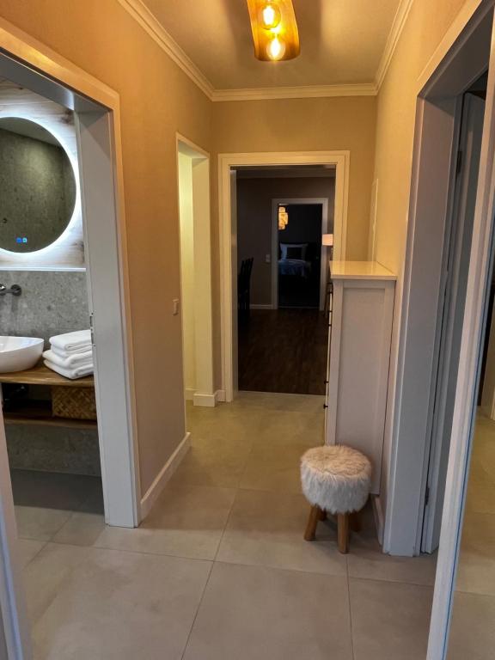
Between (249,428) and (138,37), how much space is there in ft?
8.49

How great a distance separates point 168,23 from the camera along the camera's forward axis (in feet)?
7.34

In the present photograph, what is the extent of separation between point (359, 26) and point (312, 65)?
0.57m

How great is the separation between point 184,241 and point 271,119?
1.19 m

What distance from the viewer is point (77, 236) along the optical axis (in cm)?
253

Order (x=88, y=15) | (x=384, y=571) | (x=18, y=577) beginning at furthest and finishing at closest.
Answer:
(x=384, y=571) > (x=88, y=15) > (x=18, y=577)

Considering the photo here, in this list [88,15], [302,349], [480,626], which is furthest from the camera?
[302,349]

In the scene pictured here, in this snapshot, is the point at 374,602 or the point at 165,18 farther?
the point at 165,18

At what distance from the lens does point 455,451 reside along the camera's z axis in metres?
1.18

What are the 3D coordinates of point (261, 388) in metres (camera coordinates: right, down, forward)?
(0.14, 0.57, 4.30)

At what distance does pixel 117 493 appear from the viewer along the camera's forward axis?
2229 millimetres

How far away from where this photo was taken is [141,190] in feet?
7.18

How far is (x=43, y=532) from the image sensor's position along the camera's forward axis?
2.21 m

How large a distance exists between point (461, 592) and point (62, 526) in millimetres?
1891

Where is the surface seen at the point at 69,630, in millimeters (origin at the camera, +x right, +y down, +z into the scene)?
(-671, 1131, 1651)

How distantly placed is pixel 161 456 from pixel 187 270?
1.77 m

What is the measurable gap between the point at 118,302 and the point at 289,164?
2.08 m

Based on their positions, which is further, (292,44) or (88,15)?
(292,44)

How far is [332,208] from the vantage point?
7863 millimetres

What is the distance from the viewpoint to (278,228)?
8.29 meters

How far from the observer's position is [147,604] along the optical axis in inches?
69.7

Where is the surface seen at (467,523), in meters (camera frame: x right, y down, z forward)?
(0.58, 0.52, 1.17)
